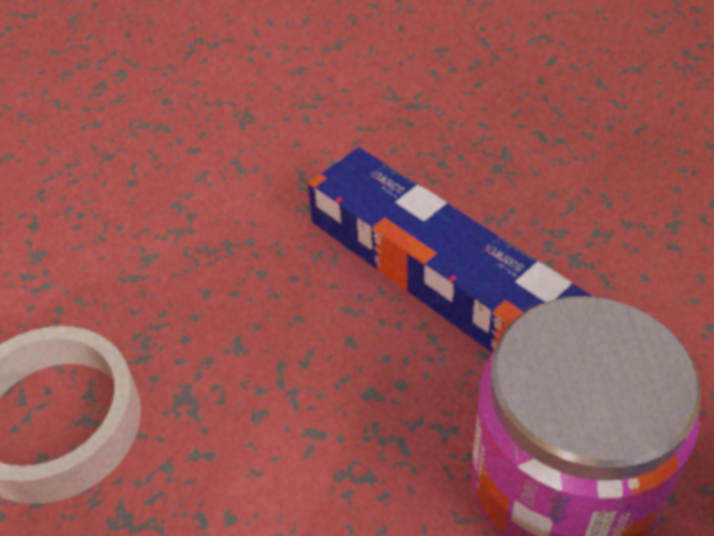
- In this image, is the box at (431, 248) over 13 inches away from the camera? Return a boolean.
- true
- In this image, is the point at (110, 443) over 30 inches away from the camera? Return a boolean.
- false
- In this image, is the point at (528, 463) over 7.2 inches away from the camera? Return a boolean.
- true
